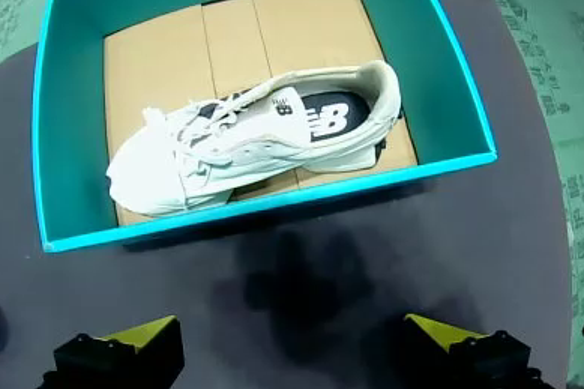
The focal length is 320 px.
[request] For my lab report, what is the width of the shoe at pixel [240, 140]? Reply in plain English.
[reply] 7.5 cm wide.
